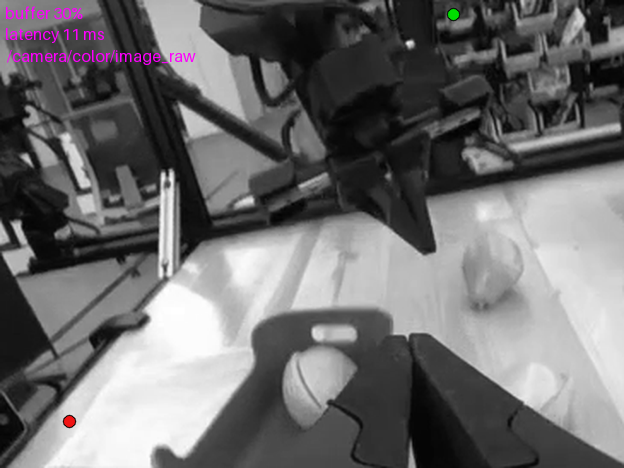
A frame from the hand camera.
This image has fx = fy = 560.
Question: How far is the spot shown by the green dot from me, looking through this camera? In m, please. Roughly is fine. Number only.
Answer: 2.1

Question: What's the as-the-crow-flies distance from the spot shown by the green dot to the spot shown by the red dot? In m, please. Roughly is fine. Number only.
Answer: 2.1

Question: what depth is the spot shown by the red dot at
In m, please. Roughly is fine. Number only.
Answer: 0.4

